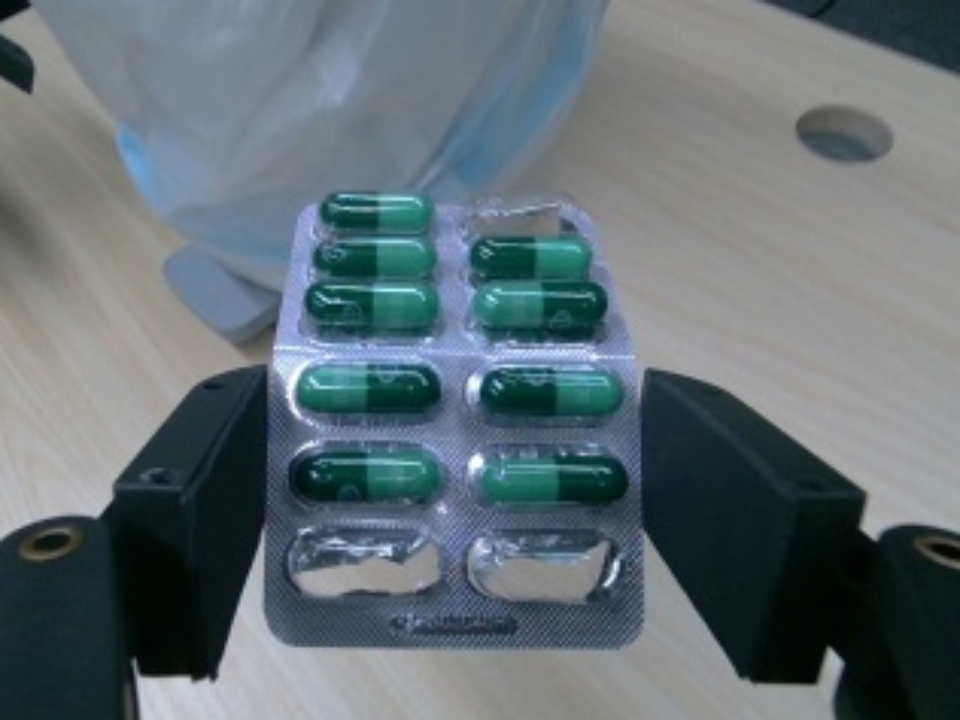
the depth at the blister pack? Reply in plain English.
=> I'd say 8.3 centimetres.
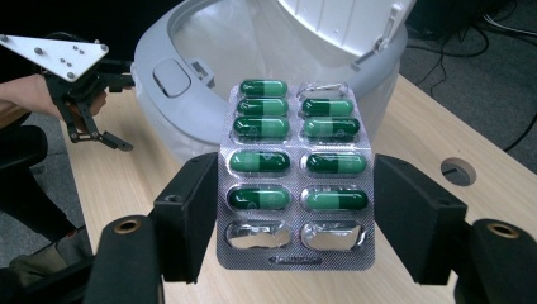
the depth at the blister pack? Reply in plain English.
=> I'd say 8.3 centimetres.
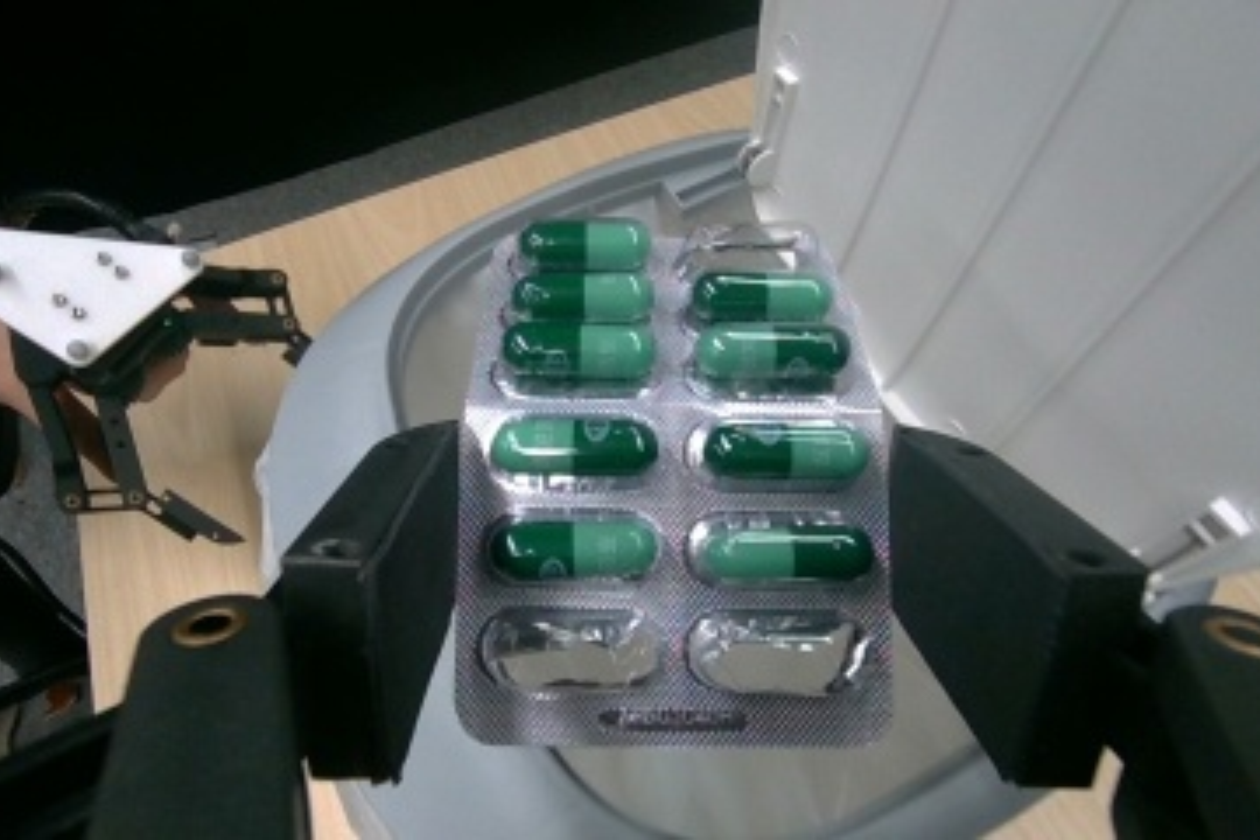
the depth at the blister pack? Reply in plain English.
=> I'd say 8.3 centimetres.
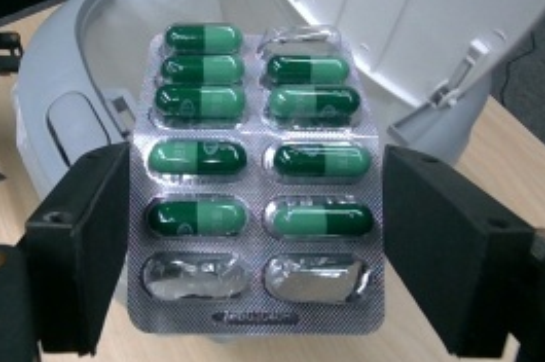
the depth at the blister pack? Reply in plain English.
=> I'd say 8.3 centimetres.
